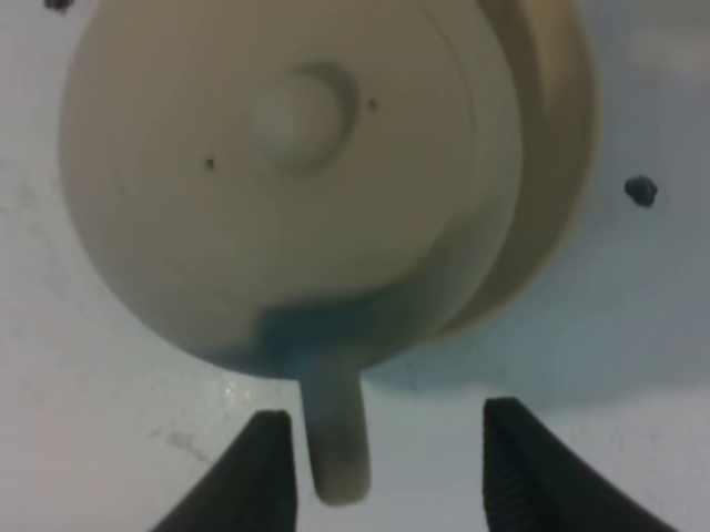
1. Estimate the true distance between the surface at (333,125) and the squat round pale tan teapot @ (276,187). Measure in centimeters.
1.4
2. Please report the distance between the lens and the squat round pale tan teapot @ (276,187). Measure in centimeters.
11.4
3. What is the depth value of the surface at (411,279) in centimeters?
11.6
4. Tell me the distance from the camera to the surface at (638,517). Measure in centimeters.
8.0
5. Of the two, the surface at (30,104) and the surface at (333,125), which is closest to the camera?
surface at (333,125)
